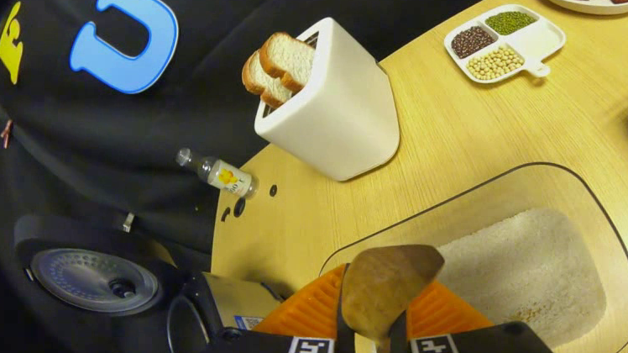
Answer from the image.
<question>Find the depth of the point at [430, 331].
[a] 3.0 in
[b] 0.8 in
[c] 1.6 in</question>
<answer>a</answer>
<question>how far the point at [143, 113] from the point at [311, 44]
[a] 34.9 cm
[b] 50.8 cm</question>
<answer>b</answer>
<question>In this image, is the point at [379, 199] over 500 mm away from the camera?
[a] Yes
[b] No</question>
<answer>b</answer>
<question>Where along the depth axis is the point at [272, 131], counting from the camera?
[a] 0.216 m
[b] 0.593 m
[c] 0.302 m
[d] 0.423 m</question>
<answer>c</answer>
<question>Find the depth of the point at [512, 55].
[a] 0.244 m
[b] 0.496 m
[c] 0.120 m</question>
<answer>a</answer>
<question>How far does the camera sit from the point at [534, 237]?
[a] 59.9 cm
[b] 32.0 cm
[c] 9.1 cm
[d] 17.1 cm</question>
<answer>d</answer>
